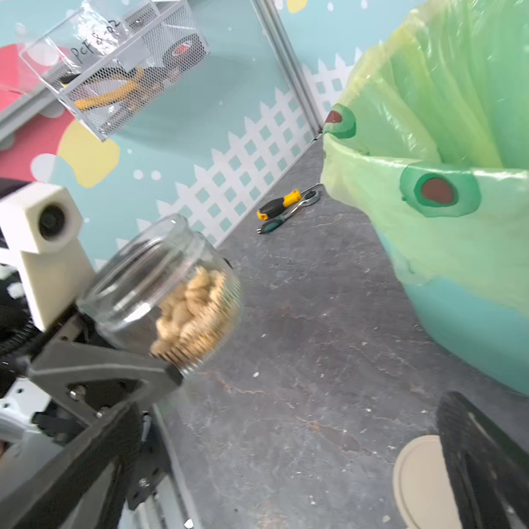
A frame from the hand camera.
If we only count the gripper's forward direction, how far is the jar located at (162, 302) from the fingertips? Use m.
0.073m from the fingertips.
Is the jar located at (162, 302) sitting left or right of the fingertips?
For the jar located at (162, 302), it's left.
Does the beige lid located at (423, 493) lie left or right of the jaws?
Right, no doubt.
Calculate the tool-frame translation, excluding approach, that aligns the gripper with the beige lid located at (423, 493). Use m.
The gripper should go 0.123m right and 0.203m down.
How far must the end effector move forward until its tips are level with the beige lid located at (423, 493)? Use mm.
Roughly 85mm.
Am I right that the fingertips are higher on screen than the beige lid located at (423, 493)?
Yes.
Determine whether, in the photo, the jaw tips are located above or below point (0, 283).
In the photo, the jaw tips are below point (0, 283).
